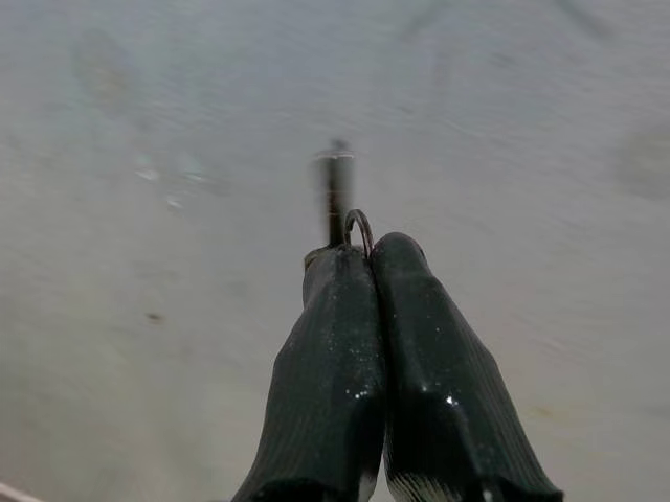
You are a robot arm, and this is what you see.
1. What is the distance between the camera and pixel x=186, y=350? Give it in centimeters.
Looks like 38.0 cm.
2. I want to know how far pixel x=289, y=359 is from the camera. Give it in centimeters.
Maybe 6.2 cm.
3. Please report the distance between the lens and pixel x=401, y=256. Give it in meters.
I'd estimate 0.083 m.
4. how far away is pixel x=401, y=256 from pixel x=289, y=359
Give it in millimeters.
Straight line: 32 mm.
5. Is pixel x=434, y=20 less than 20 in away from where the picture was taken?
yes
